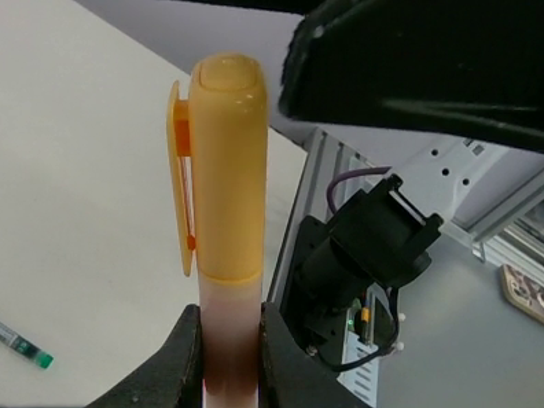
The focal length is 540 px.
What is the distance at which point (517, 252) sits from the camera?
0.884m

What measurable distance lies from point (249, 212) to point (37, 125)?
460 millimetres

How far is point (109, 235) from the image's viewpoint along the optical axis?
46.1cm

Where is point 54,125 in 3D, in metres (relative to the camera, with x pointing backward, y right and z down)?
(-0.513, -0.211, -0.075)

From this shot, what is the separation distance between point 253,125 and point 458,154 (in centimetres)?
38.9

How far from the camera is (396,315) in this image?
541mm

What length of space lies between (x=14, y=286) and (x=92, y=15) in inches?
16.47

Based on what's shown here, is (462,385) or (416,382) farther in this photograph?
(462,385)

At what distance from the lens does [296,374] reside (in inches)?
3.66

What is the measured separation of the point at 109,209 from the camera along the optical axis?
1.579ft

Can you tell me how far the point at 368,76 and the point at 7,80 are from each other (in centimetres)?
53.5

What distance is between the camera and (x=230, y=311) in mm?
117

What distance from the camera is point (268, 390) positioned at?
0.293 feet

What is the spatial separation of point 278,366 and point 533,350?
73.2 cm

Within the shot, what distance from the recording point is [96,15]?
74.2 centimetres

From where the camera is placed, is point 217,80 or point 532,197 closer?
point 217,80

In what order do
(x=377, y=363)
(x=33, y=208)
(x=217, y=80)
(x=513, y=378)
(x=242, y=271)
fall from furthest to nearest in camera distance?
(x=513, y=378) > (x=377, y=363) > (x=33, y=208) > (x=242, y=271) > (x=217, y=80)

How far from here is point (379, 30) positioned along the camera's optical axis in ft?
0.218

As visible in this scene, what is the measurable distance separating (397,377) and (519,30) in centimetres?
51.9

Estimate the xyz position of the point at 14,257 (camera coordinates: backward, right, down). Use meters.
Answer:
(-0.397, -0.197, 0.041)

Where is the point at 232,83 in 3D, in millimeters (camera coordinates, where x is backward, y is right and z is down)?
(-90, -7, -20)

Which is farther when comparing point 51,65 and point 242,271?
point 51,65

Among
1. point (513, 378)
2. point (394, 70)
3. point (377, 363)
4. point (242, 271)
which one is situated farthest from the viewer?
point (513, 378)
